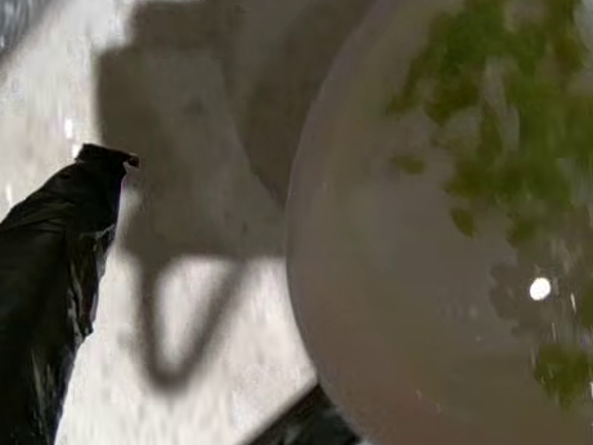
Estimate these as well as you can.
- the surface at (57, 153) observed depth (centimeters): 18
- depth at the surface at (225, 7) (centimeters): 17
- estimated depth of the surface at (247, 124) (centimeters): 18
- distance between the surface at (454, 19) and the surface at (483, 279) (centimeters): 5
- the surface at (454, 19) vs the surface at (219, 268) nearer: surface at (454, 19)
